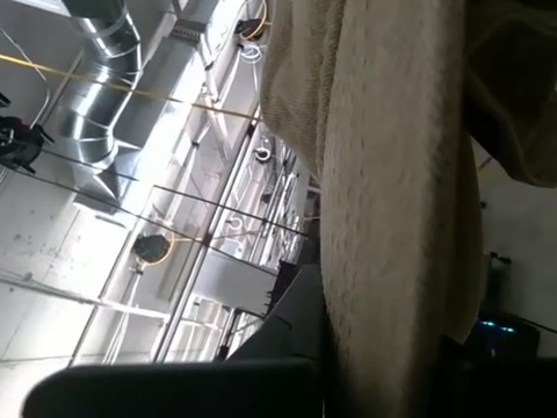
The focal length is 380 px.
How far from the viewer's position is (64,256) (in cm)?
282.7

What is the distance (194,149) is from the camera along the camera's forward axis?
409.2 centimetres

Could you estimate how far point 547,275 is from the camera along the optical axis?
229.2 cm

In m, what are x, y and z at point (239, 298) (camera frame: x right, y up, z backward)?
(-0.359, -0.836, -3.493)

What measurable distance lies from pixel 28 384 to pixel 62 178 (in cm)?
171.9

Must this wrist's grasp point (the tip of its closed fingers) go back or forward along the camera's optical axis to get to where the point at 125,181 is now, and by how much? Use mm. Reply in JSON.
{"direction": "forward", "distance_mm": 2529}

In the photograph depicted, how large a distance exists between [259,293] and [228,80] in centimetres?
257.9

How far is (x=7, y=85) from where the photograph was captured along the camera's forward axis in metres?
2.00

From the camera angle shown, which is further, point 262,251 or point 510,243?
point 262,251

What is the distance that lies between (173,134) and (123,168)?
0.53 metres

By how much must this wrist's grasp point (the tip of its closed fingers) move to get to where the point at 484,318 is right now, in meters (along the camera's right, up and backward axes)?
(1.265, -0.660, -2.165)

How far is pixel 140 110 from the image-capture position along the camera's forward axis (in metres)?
2.71

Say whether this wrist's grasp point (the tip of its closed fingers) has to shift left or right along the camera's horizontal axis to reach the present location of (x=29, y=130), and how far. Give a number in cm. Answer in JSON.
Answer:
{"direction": "left", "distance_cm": 126.3}

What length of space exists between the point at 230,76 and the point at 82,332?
319.6 centimetres

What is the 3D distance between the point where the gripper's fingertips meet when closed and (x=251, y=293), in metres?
3.48

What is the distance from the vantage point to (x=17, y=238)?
7.772 feet

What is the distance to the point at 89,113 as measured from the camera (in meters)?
2.14

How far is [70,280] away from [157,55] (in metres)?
1.92

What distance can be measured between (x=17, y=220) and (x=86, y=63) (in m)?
1.04

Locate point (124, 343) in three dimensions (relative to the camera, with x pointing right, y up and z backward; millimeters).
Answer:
(-1551, -1354, -3800)

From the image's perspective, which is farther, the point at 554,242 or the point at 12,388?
the point at 12,388

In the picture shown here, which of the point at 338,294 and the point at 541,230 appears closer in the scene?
the point at 338,294

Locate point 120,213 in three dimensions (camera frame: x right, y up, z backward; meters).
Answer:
(-1.167, -0.030, -2.794)

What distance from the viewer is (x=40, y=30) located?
2.10m

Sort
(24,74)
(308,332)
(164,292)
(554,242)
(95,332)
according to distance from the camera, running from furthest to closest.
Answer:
(164,292) > (95,332) > (554,242) > (24,74) > (308,332)

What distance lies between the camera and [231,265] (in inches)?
143.99

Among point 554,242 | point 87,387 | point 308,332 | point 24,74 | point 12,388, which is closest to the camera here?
point 87,387
